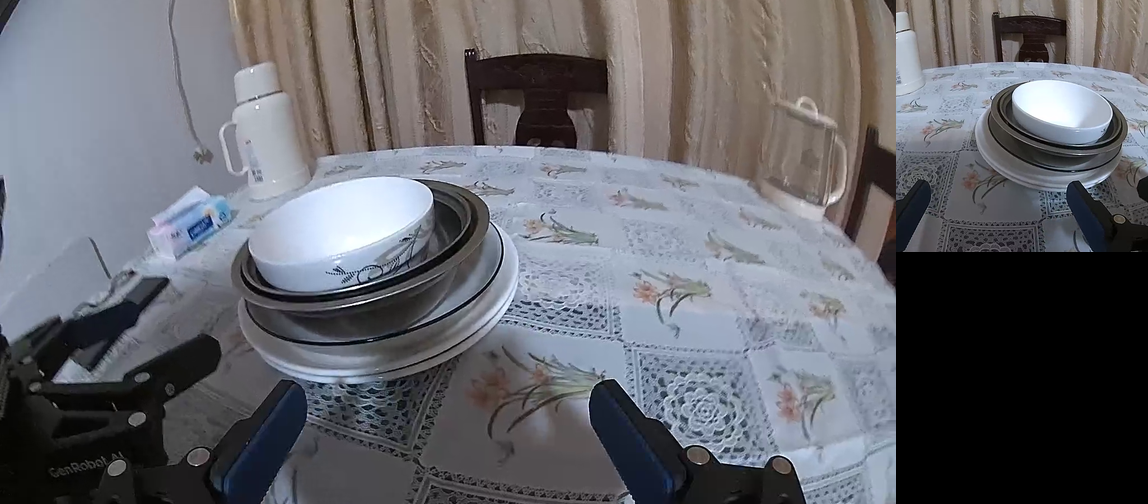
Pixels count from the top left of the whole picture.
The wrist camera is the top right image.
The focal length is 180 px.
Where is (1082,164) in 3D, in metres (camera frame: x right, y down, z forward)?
(0.058, 0.036, 0.159)

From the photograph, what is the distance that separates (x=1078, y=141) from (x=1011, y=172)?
0.224 feet

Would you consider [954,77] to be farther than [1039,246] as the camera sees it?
Yes

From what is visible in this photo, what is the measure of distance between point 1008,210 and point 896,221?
0.129 metres

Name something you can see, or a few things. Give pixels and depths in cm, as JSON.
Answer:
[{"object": "white thermos", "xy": [899, 55], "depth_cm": 36.2}, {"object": "white bowl", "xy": [1061, 110], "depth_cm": 23.2}]

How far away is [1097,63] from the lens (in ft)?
2.868

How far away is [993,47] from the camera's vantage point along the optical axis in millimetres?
847

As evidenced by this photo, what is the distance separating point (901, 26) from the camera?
343 millimetres

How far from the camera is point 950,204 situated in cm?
16.6

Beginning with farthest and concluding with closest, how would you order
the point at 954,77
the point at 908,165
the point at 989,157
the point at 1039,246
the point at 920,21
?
the point at 920,21, the point at 954,77, the point at 908,165, the point at 989,157, the point at 1039,246

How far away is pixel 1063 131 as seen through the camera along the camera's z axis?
5.82 inches

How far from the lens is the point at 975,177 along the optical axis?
0.665 ft

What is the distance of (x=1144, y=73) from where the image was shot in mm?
652

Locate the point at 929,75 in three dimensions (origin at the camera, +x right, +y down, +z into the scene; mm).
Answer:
(-324, -186, 548)

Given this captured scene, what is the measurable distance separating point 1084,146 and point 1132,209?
0.117 meters

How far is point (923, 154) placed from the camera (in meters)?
0.227

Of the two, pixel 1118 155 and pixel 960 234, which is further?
pixel 1118 155

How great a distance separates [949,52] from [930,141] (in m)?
0.701
